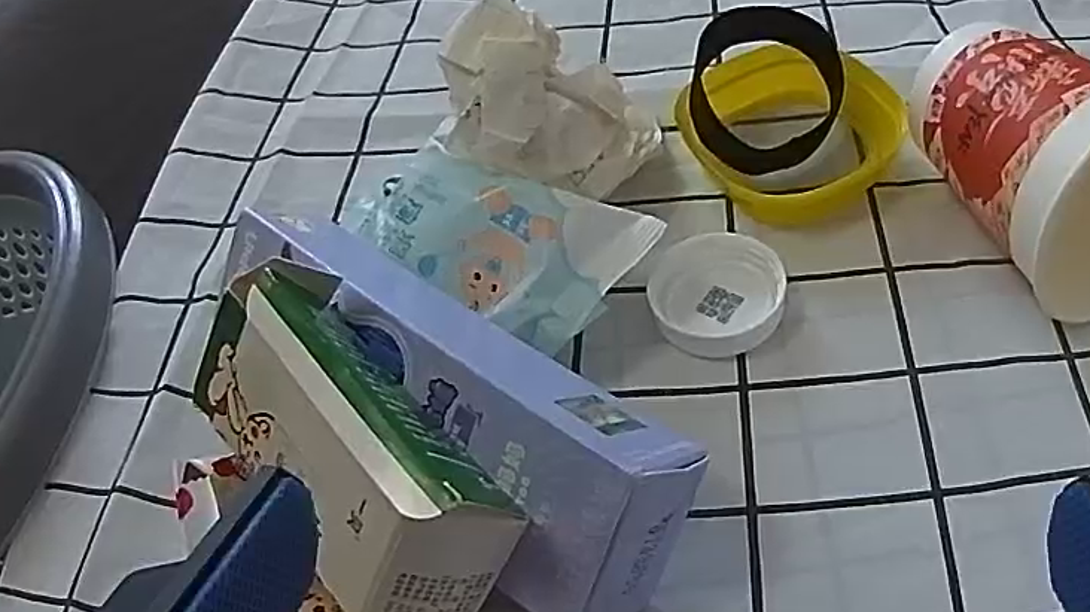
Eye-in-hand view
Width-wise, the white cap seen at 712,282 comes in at 4.0 centimeters.
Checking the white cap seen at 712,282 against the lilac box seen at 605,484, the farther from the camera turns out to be the white cap.
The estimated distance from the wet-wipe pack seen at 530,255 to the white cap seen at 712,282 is 5.8 centimeters.
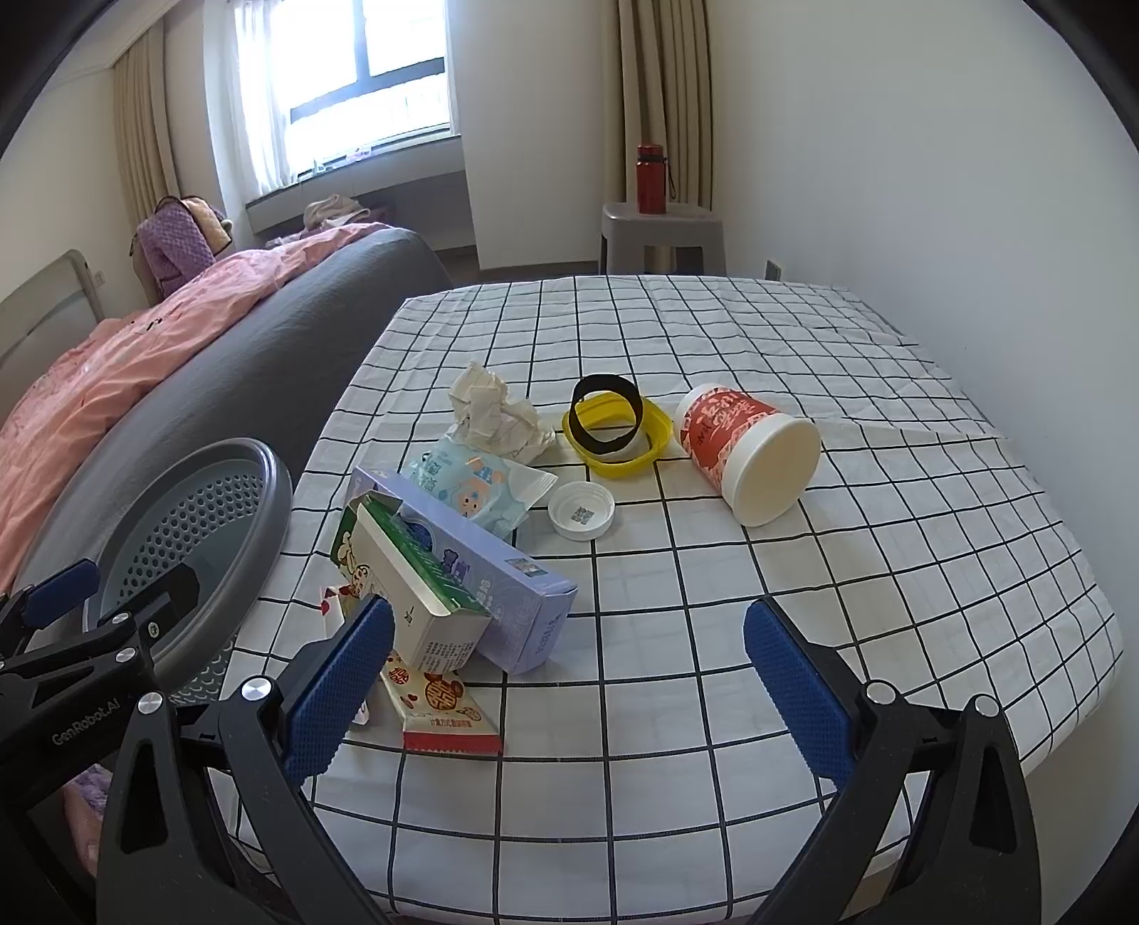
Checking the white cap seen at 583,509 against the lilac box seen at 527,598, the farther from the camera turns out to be the white cap.
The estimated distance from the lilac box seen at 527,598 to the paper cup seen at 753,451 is 13.6 centimeters.
